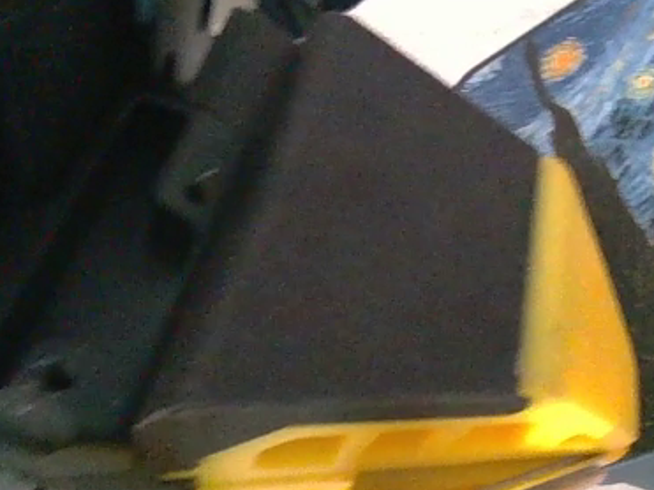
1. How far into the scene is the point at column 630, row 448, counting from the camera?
It's about 140 mm away.
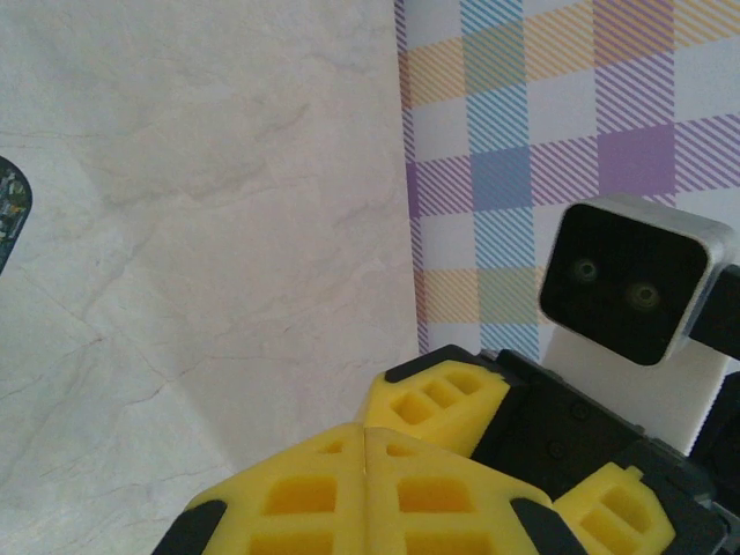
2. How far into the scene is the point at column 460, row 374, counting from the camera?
It's about 144 mm away.
